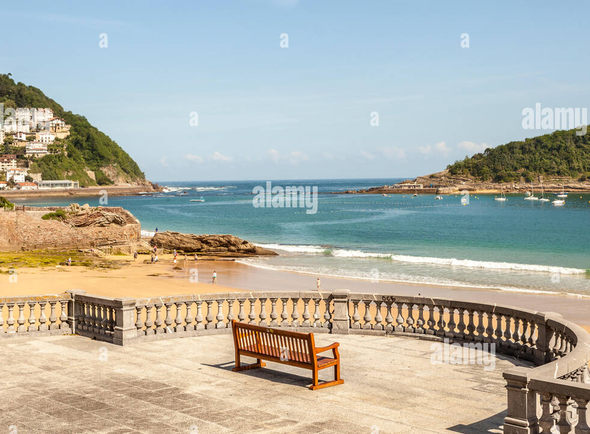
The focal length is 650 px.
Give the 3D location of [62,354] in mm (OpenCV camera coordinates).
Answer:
(-4439, 2624, 12248)

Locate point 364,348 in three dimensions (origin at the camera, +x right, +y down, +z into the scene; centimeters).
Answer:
(135, 256, 1257)

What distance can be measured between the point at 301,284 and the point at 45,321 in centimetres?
2661

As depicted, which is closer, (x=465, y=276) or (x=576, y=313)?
(x=576, y=313)

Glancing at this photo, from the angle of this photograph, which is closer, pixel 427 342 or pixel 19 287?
pixel 427 342

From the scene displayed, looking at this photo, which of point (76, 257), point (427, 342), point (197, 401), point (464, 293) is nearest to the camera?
point (197, 401)

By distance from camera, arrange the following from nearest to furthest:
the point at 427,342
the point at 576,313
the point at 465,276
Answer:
1. the point at 427,342
2. the point at 576,313
3. the point at 465,276

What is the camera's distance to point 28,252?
184 ft

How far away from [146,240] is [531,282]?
138 feet

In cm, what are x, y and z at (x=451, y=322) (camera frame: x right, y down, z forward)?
(314, 212, 1297)

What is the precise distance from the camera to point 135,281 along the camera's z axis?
42.1 m

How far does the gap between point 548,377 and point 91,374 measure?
7.14 m

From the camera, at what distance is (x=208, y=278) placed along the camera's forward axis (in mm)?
45074

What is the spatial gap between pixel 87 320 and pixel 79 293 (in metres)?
0.72

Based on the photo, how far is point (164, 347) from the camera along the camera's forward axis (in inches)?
501

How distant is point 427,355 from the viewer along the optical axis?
471 inches

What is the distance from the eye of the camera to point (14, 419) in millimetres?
8314

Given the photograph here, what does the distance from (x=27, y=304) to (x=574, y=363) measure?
11.2 metres

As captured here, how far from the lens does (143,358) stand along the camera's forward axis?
11.8 metres

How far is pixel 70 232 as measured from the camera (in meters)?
60.0

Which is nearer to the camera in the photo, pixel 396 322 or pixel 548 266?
pixel 396 322

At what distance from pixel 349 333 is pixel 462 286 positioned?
25.2 meters

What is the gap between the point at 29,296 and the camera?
14.4 m
